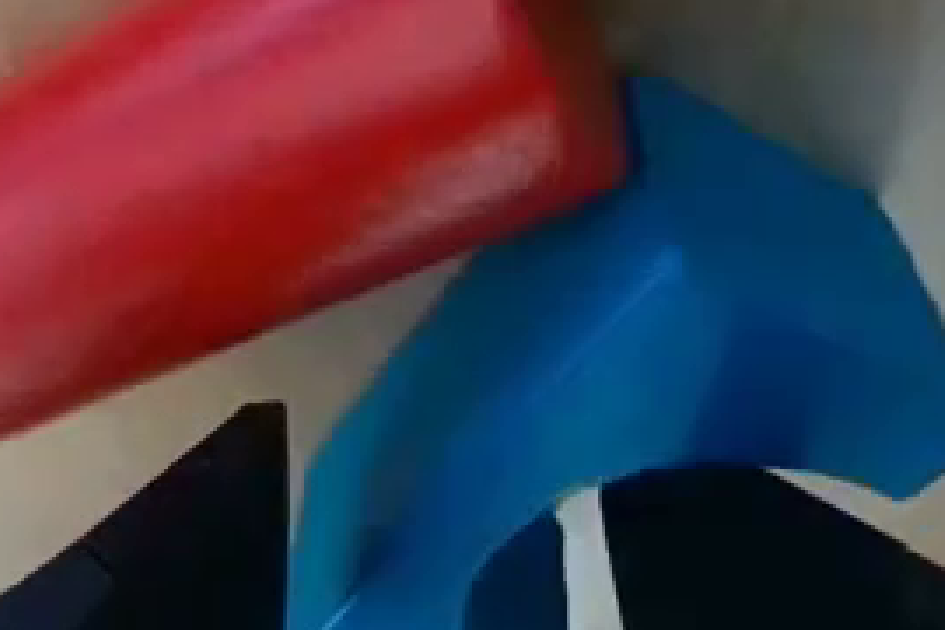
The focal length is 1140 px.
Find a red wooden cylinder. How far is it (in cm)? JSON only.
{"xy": [330, 117], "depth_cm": 7.5}
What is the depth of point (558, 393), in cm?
8.4
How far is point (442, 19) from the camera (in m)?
0.07
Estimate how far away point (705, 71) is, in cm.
9.5
